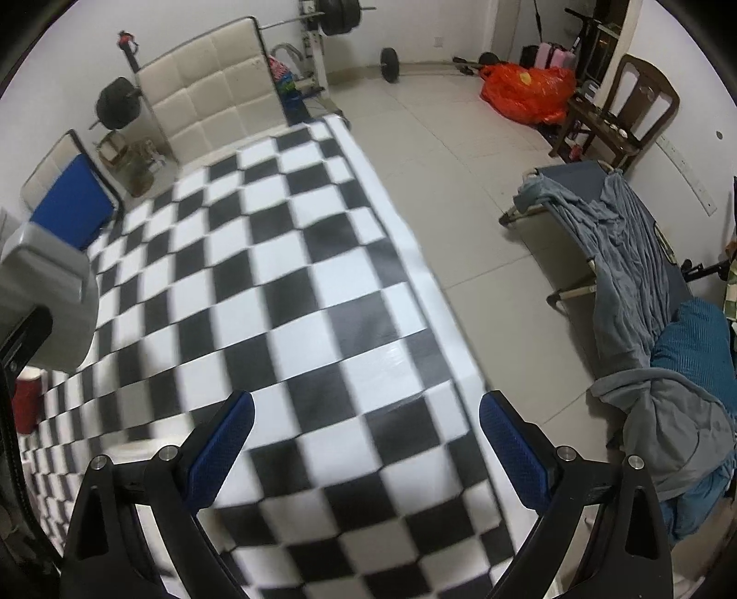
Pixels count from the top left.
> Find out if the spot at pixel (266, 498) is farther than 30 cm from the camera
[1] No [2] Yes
[1] No
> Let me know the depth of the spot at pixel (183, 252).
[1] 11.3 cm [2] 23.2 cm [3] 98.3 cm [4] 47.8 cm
[2] 23.2 cm
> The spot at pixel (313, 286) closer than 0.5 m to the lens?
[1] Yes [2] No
[1] Yes
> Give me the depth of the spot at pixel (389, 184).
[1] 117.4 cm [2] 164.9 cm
[1] 117.4 cm
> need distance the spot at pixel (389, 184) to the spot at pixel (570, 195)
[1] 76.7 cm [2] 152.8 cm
[1] 76.7 cm
